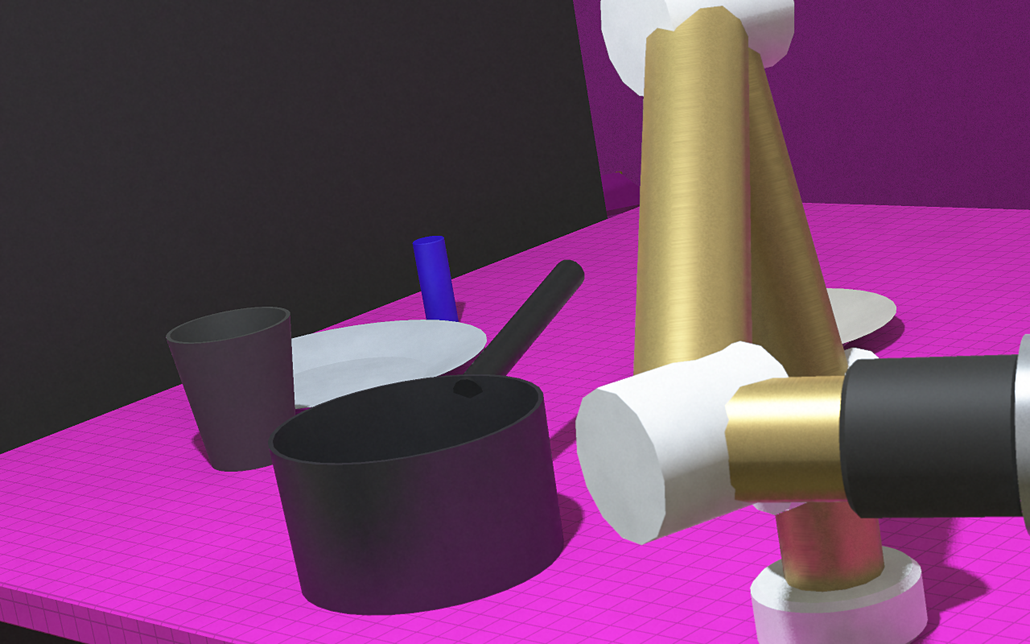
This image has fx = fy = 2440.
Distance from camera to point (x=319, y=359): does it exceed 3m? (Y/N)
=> N.
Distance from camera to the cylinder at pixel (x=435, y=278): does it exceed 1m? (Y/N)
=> Y.
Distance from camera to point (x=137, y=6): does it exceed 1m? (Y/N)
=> Y.
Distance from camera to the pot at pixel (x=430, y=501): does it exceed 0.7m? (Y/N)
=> Y.
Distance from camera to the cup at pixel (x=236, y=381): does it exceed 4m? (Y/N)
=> N.
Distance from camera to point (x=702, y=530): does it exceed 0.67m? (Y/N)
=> Y.
